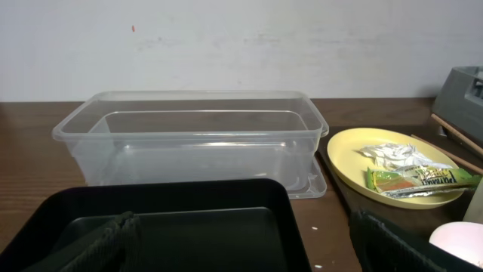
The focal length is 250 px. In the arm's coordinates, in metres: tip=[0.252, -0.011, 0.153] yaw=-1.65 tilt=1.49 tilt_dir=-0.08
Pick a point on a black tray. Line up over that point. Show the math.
Black tray: pixel (219, 225)
Spot straight below the gripper: below the picture
Offset right in the picture: about -0.021 m
Offset up in the picture: about 0.131 m
Picture right, in the arm's axes = (cos(yaw), sin(yaw)) = (cos(-1.65), sin(-1.65)) = (-0.079, -0.997)
Picture up, in the arm's axes = (-sin(yaw), cos(yaw)) = (0.997, -0.079)
Move = offset right * picture right + offset up * picture up = -0.021 * (-0.079, -0.997) + 0.131 * (0.997, -0.079) = (0.132, 0.011) m
Goal = tip + move = (0.252, -0.011) + (0.132, 0.011) = (0.384, 0.000) m
Length of the move = sqrt(0.132^2 + 0.011^2) = 0.132 m
Lined up to begin with (within 0.02 m)? 0.132 >= 0.02, so no
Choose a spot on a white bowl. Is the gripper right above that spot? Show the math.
White bowl: pixel (456, 237)
Spot straight below the gripper: below the picture
Offset right in the picture: about 0.213 m
Offset up in the picture: about 0.088 m
Picture right, in the arm's axes = (cos(yaw), sin(yaw)) = (cos(-1.65), sin(-1.65)) = (-0.079, -0.997)
Picture up, in the arm's axes = (-sin(yaw), cos(yaw)) = (0.997, -0.079)
Move = offset right * picture right + offset up * picture up = 0.213 * (-0.079, -0.997) + 0.088 * (0.997, -0.079) = (0.071, -0.219) m
Goal = tip + move = (0.252, -0.011) + (0.071, -0.219) = (0.323, -0.230) m
Length of the move = sqrt(0.071^2 + (-0.219)^2) = 0.230 m
Lined up (within 0.02 m)? 0.230 >= 0.02, so no
